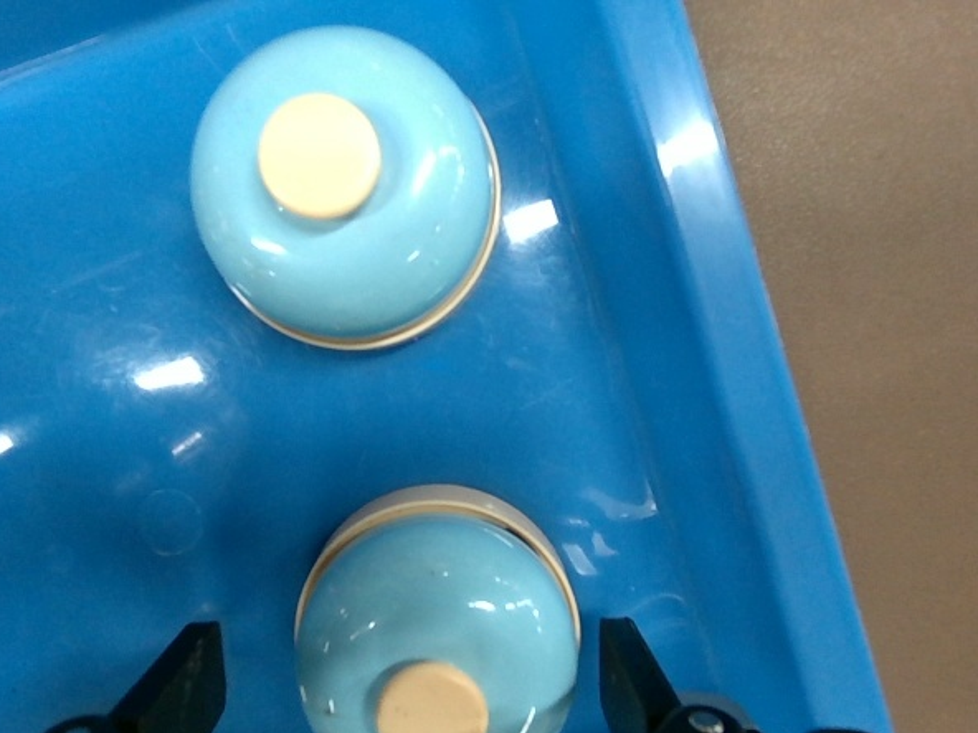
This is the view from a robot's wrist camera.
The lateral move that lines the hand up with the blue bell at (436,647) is 7 millimetres to the right.
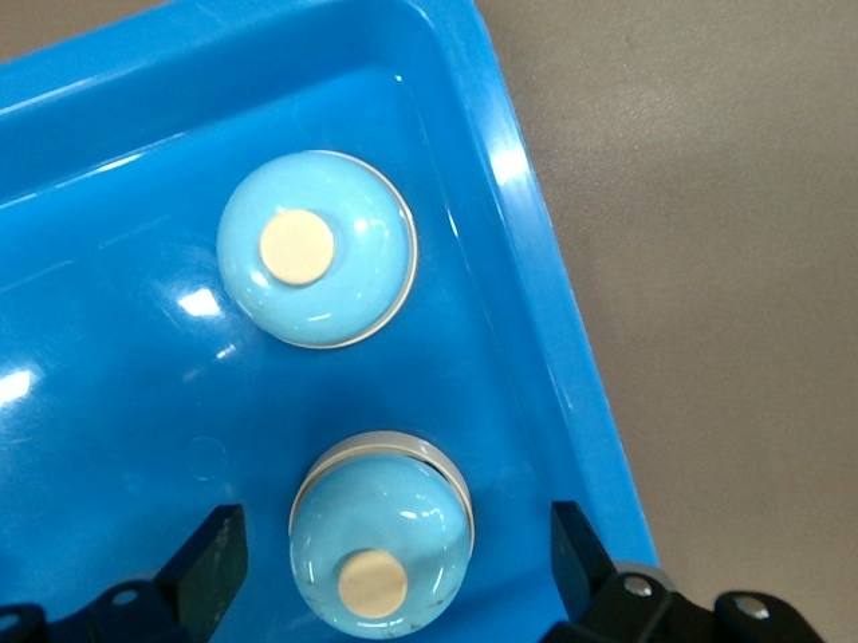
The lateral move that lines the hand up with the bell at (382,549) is 4 millimetres to the left.
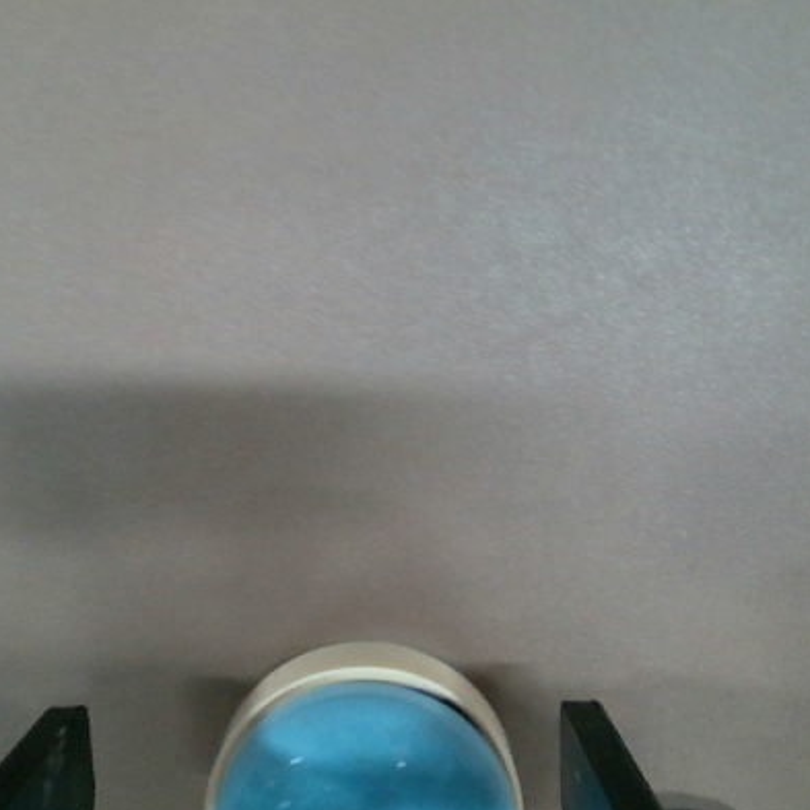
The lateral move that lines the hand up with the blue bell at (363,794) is 8 millimetres to the right.
